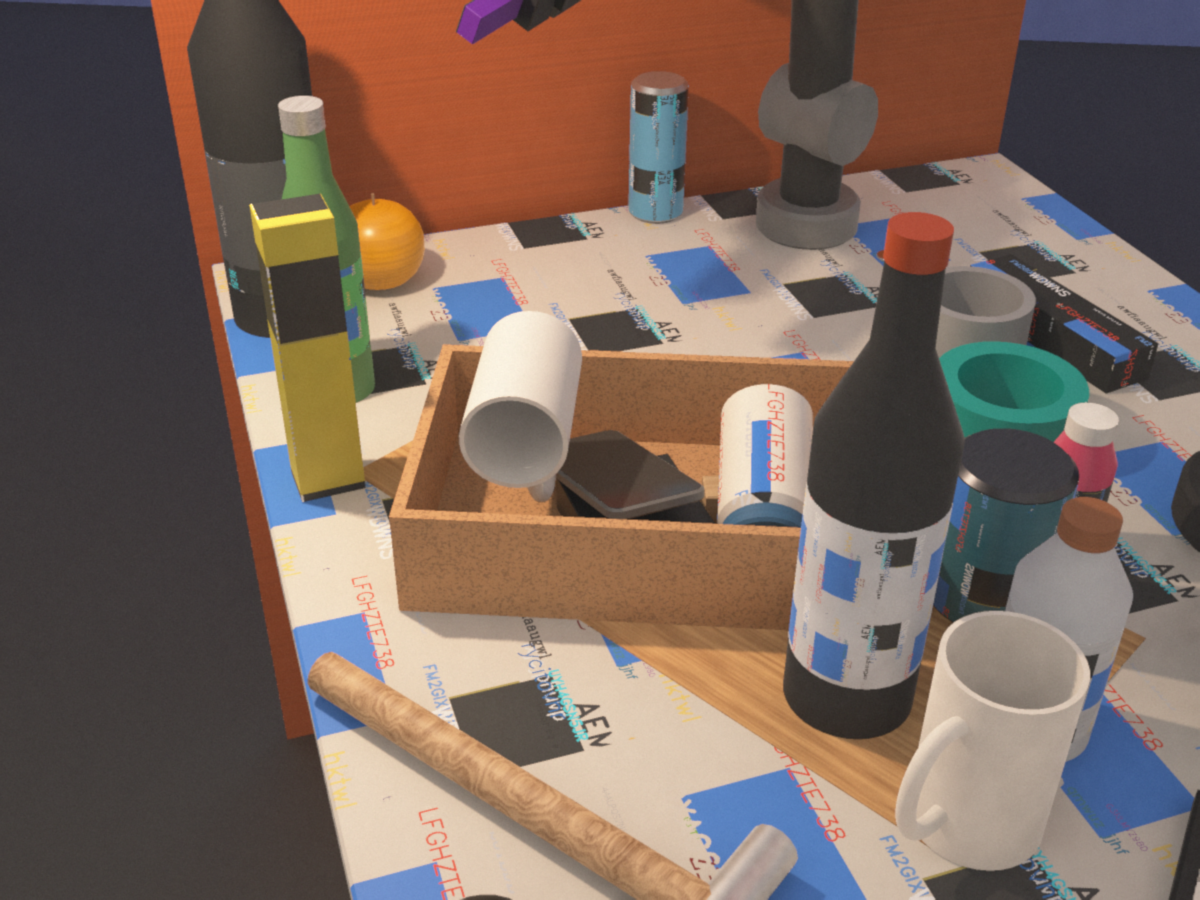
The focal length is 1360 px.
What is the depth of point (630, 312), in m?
1.164
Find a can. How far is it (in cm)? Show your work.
Position in the image: (657, 146)
Endpoints: (654, 223), (660, 71)
Size in pixels = √((660 − 654)² + (223 − 71)²) = 152 px
Real size ≈ 14.0 cm
Distance = focal length × real size / size in pixels = 1360 × 14.0 / 152 = 125.3 cm
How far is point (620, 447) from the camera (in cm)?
93.7
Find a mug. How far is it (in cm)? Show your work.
Position in the image: (991, 742)
Endpoints: (957, 863), (1027, 616)
Size in pixels = √((1027 − 957)² + (863 − 616)²) = 257 px
Real size ≈ 13.3 cm
Distance = focal length × real size / size in pixels = 1360 × 13.3 / 257 = 70.4 cm
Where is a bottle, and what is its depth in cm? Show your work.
Position in the image: (877, 505)
Endpoints: (809, 466), (956, 484)
Size in pixels = √((956 − 809)² + (484 − 466)²) = 148 px
Real size ≈ 7.3 cm
Distance = focal length × real size / size in pixels = 1360 × 7.3 / 148 = 67.1 cm
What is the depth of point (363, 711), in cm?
76.0
